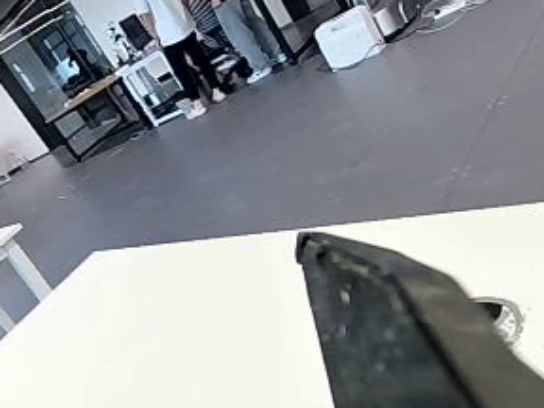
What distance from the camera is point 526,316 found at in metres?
0.359

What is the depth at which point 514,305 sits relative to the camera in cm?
36.9

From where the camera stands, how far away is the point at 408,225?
49.7cm

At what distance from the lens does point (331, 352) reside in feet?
0.303

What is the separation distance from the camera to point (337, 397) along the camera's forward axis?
0.300 ft

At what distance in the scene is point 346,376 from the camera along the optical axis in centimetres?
8.8

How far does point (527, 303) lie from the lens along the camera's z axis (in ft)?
1.201

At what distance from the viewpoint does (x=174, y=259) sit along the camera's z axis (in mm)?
695

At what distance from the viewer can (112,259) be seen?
2.694ft
